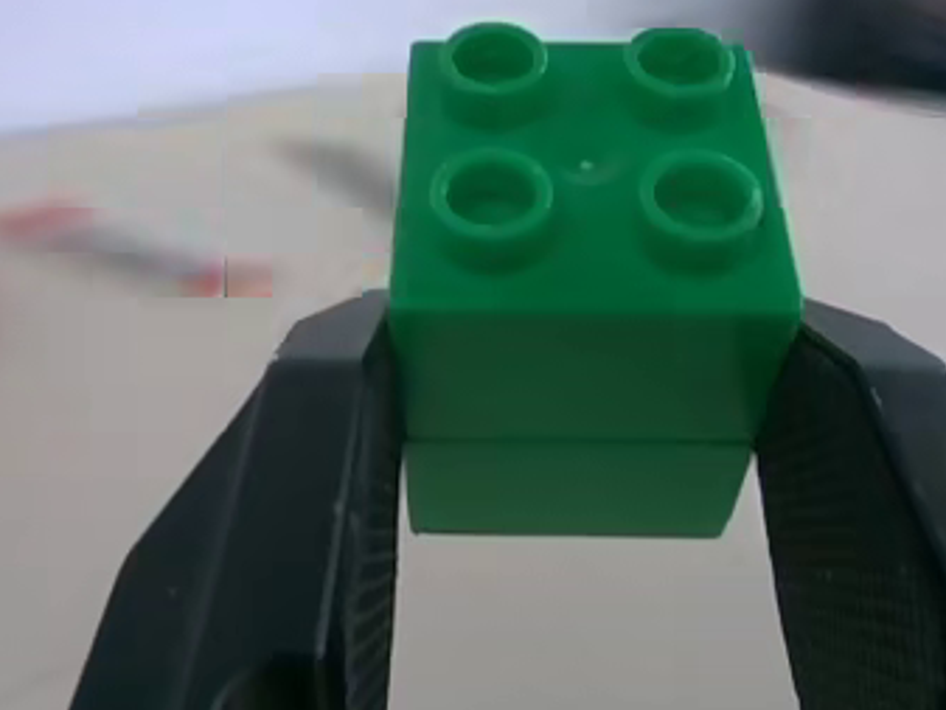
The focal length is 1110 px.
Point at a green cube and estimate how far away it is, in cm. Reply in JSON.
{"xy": [588, 270], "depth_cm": 8.7}
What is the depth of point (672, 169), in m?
0.091
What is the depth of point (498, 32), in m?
0.099
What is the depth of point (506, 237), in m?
0.085
